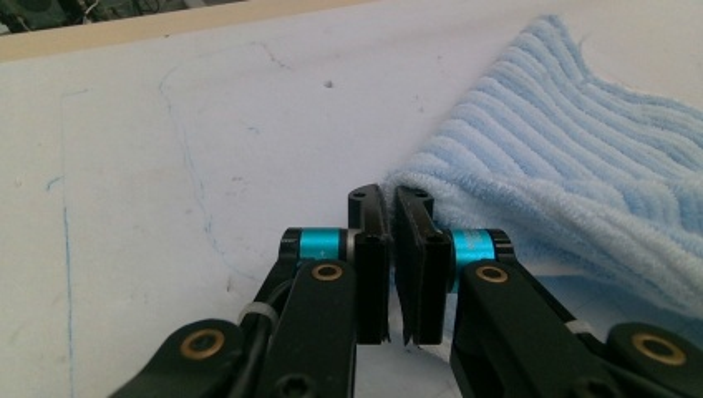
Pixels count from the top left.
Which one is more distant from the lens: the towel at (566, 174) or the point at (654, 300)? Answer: The towel at (566, 174).
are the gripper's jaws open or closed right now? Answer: they're nearly closed, with just a narrow gap between them.
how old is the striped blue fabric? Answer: i can't tell its age from a photo.
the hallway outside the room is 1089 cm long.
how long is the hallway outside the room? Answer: 1089 cm
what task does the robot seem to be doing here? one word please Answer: folding
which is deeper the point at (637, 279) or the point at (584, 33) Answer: The point at (584, 33).
